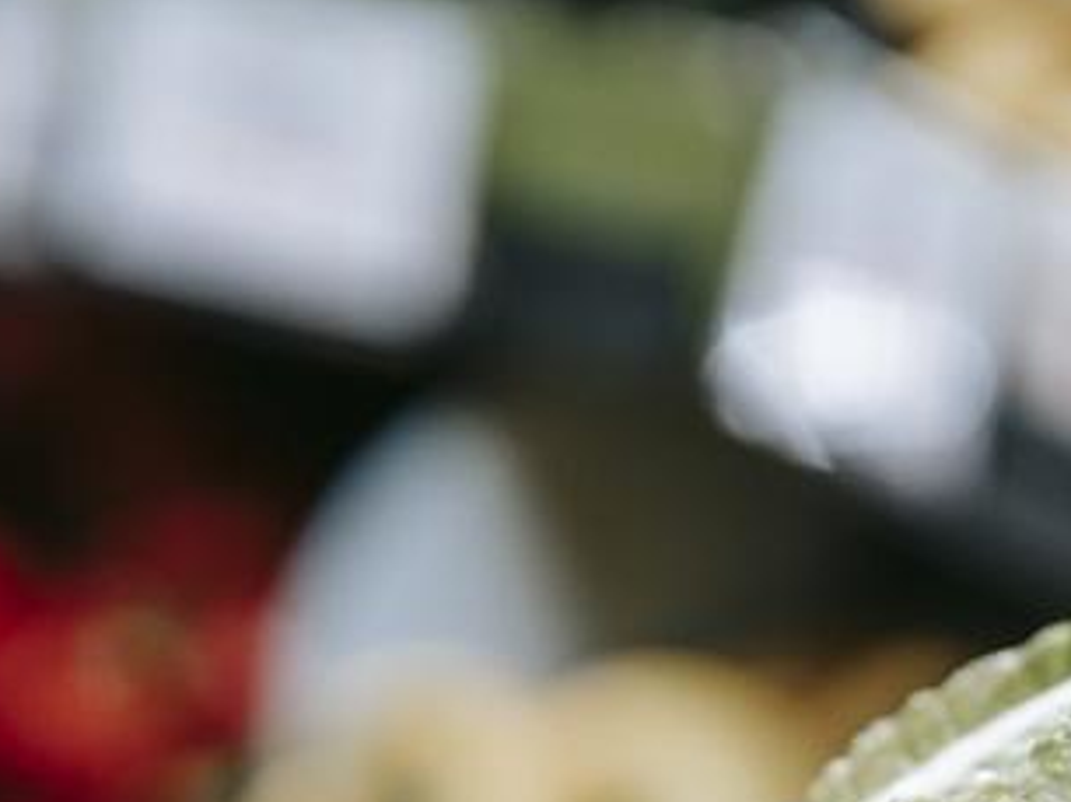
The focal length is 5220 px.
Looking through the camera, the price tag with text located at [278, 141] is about 55 in away.
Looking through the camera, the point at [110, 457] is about 67 in away.
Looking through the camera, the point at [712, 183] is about 52 in away.
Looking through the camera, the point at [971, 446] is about 47 in away.
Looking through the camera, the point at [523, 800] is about 55 in away.
